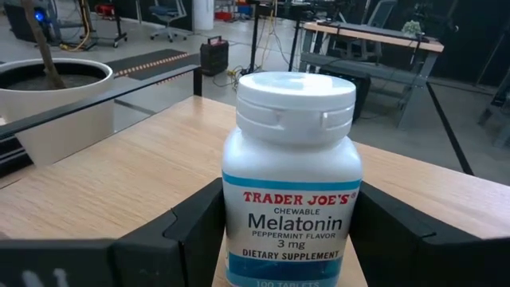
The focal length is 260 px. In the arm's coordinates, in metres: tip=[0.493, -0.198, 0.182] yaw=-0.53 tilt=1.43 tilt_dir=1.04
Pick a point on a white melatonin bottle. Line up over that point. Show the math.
White melatonin bottle: pixel (291, 175)
Where the gripper would land: (283, 189)
Offset right in the picture ~ -0.001 m
Offset up in the picture ~ -0.019 m, ignoring height (the point only appears above the landing spot because of the viewpoint)
Picture right, in the arm's axes = (cos(yaw), sin(yaw)) = (cos(-0.53), sin(-0.53)) = (0.863, -0.506)
Picture up, in the arm's axes = (-sin(yaw), cos(yaw)) = (0.506, 0.863)
Move = offset right * picture right + offset up * picture up = -0.001 * (0.863, -0.506) + (-0.019) * (0.506, 0.863) = (-0.010, -0.016) m
Target = tip + move = (0.493, -0.198) + (-0.010, -0.016) = (0.483, -0.214) m
Length of the move = sqrt((-0.010)**2 + (-0.016)**2) = 0.019 m
Lined up to begin with (within 0.02 m)? 0.019 < 0.02, so yes
